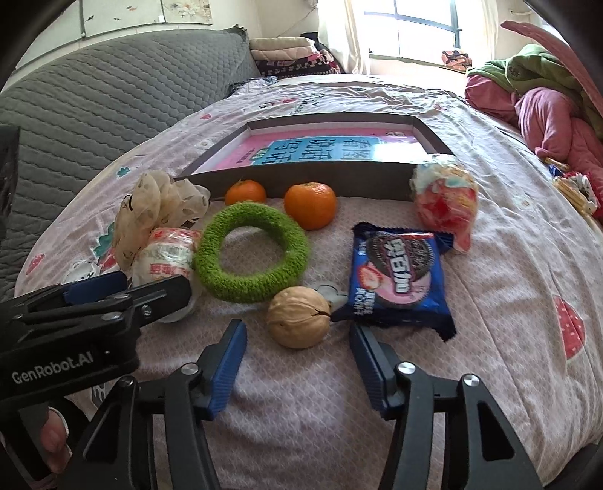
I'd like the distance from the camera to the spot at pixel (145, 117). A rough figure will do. Depth: 0.61 m.
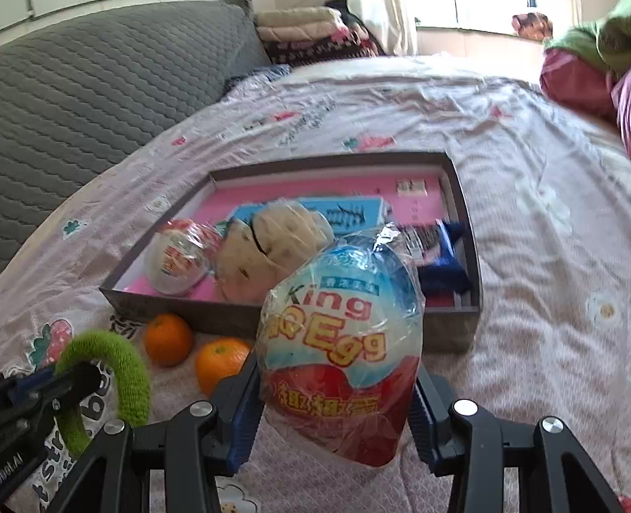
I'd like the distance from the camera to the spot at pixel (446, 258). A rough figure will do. Depth: 0.17 m.
